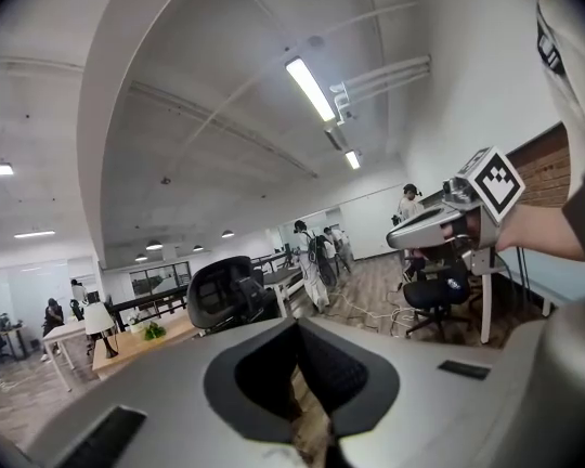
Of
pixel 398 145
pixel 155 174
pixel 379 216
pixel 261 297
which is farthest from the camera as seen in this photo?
pixel 379 216

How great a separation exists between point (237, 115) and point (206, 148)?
108.6 cm

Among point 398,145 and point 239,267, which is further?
point 398,145

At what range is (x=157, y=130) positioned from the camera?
189.7cm

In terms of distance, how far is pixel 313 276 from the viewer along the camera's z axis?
2.48 meters

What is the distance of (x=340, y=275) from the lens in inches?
167.88

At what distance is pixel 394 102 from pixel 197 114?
3.28 m

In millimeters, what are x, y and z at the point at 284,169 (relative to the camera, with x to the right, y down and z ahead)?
(-241, -1975, 4784)

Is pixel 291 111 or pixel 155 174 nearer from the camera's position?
pixel 291 111

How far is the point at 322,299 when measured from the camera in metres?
2.45

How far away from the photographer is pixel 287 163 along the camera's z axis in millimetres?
4413

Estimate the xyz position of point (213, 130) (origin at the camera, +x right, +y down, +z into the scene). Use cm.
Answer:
(-138.4, -185.7, 244.9)

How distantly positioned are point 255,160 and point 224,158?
0.78 m

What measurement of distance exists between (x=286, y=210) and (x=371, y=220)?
119.96 inches

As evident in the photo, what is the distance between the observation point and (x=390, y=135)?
3.36m

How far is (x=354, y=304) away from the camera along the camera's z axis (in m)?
2.35

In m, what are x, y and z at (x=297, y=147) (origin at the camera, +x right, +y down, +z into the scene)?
(0.125, -2.095, 3.697)

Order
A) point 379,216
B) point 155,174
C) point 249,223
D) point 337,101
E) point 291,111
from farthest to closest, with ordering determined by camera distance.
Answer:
point 249,223
point 379,216
point 155,174
point 291,111
point 337,101

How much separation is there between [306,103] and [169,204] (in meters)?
4.69

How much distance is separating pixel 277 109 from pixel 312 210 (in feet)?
12.46

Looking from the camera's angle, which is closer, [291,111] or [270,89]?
[270,89]

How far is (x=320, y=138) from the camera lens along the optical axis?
346.1 cm

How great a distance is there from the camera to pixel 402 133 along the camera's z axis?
3230 mm
